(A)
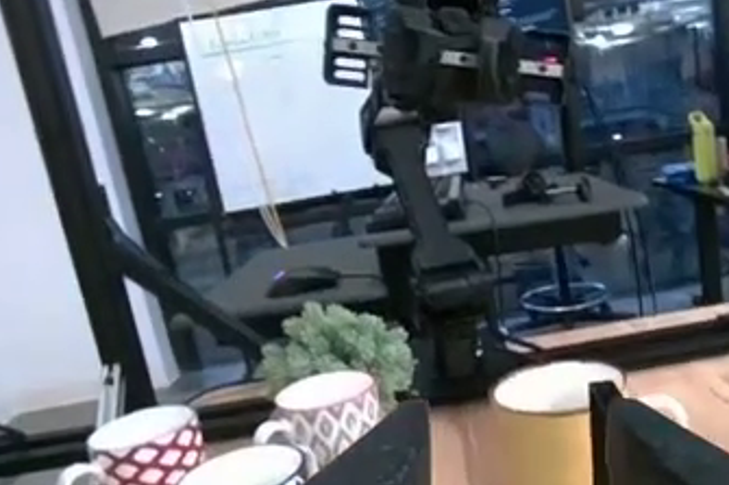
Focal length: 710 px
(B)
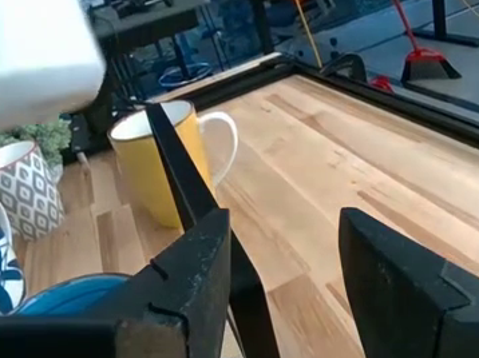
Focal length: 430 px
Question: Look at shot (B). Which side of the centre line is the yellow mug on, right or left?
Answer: Left

